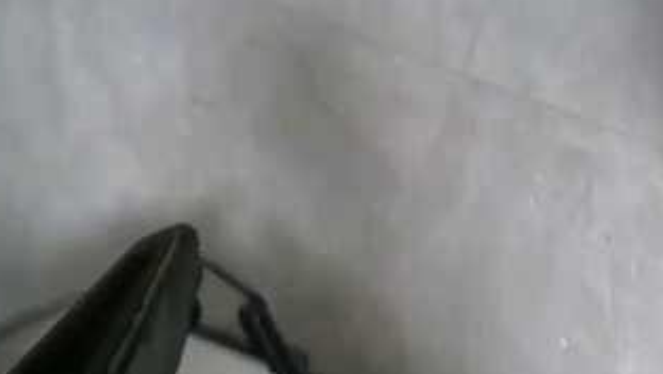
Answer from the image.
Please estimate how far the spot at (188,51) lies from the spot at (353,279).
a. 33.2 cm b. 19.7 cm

a

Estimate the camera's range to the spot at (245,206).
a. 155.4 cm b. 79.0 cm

b

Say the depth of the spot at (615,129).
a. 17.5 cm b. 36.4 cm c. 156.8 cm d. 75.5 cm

d

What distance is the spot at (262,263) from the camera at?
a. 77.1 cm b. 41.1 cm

a

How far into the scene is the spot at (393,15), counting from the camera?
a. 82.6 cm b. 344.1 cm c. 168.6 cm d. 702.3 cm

a

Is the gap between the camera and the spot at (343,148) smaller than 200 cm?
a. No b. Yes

b

